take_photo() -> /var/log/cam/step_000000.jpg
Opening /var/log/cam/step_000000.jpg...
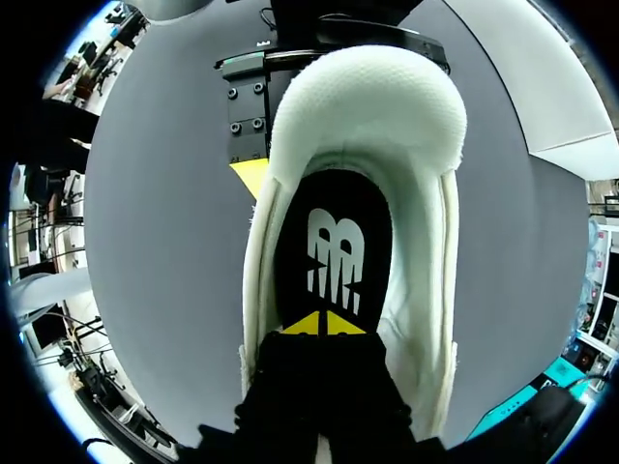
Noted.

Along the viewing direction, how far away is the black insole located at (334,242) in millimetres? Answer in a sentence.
By my estimate, the black insole located at (334,242) is 105 mm from the camera.

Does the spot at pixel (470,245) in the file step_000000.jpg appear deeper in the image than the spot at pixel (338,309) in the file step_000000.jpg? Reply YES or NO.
YES

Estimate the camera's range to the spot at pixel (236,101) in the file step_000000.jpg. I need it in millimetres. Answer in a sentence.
The image puts the spot at pixel (236,101) in the file step_000000.jpg at a depth of 80 mm.

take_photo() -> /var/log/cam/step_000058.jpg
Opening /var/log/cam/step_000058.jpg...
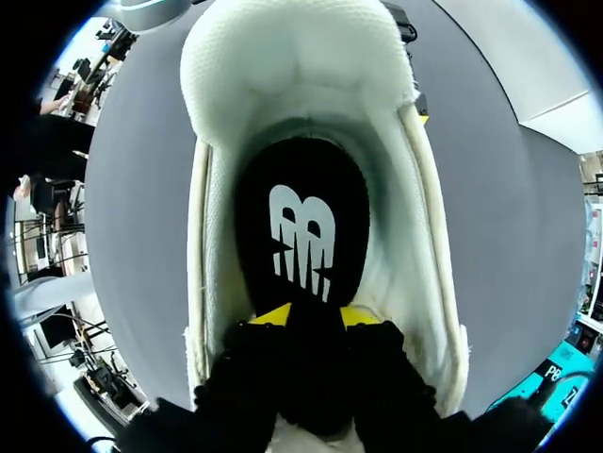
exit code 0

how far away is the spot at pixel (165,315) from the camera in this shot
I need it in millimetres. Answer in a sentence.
The camera is separated from the spot at pixel (165,315) by 152 mm.

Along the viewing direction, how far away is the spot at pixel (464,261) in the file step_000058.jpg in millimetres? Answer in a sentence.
The spot at pixel (464,261) in the file step_000058.jpg appears at a camera distance of 120 mm.

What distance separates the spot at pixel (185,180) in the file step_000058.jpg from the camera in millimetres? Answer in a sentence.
Seen from the camera, the spot at pixel (185,180) in the file step_000058.jpg lies at a depth of 138 mm.

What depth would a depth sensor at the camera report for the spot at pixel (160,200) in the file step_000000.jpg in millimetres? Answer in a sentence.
The spot at pixel (160,200) in the file step_000000.jpg appears at a camera distance of 149 mm.

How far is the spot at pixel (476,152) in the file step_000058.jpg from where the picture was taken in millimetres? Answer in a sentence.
The camera sees the spot at pixel (476,152) in the file step_000058.jpg at a depth of 113 mm.

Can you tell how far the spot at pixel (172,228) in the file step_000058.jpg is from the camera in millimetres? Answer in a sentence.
Seen from the camera, the spot at pixel (172,228) in the file step_000058.jpg lies at a depth of 142 mm.

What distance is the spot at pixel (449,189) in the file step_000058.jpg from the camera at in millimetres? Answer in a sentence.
Measured from the camera, the spot at pixel (449,189) in the file step_000058.jpg is 119 mm away.

